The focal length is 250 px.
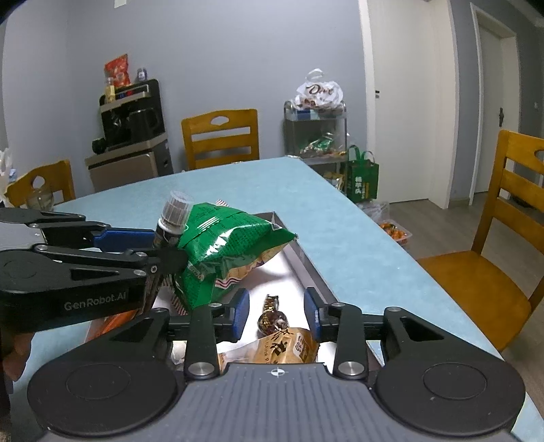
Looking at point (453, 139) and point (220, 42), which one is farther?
point (453, 139)

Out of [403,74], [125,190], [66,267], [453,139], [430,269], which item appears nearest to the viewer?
[66,267]

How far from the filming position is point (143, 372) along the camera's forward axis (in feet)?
0.163

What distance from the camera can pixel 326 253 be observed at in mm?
278

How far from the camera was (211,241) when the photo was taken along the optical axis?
0.624 ft

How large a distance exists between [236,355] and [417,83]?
2107 millimetres

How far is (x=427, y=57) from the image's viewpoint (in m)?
1.357

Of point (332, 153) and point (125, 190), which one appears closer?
point (125, 190)

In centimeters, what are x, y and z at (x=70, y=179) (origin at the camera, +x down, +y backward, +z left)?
(-17.8, -61.1, 68.2)

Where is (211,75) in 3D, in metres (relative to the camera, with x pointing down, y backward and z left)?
(-0.896, -1.198, 0.373)

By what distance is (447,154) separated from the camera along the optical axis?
166.0 centimetres

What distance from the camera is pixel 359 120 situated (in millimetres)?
1467

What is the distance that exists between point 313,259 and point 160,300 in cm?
16.4

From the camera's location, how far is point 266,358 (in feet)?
0.400

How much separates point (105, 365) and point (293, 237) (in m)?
0.189

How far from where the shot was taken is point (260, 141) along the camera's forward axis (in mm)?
1449

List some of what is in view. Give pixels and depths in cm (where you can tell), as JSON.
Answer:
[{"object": "green chip bag", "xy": [231, 244], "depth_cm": 19.4}, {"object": "gold snack pack", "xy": [288, 346], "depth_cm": 12.2}, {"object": "metal tray", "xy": [311, 271], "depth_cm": 20.7}, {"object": "orange packet", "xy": [115, 321]}, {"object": "brown-wrapped candy", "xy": [272, 317], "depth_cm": 15.8}]

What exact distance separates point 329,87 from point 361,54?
466 millimetres
